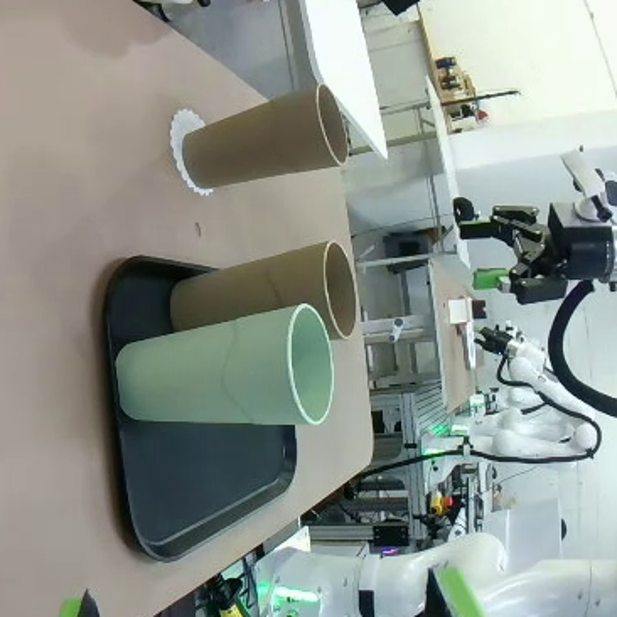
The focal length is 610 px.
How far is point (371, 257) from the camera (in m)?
4.898
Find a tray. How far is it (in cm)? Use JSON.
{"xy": [189, 476], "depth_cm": 56.5}
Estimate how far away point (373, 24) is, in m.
4.214
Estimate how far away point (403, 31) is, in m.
4.072
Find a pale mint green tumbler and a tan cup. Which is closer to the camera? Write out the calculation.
Pale mint green tumbler: pixel (260, 370), depth: about 40.8 cm
Tan cup: pixel (294, 134), depth: about 54.3 cm
Depths: 40.8 < 54.3
Closer to the camera: pale mint green tumbler
